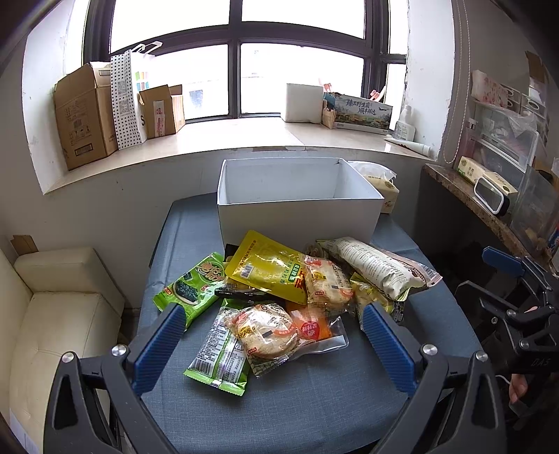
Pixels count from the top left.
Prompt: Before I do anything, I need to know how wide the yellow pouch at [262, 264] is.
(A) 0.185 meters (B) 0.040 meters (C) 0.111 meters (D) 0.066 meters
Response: (C) 0.111 meters

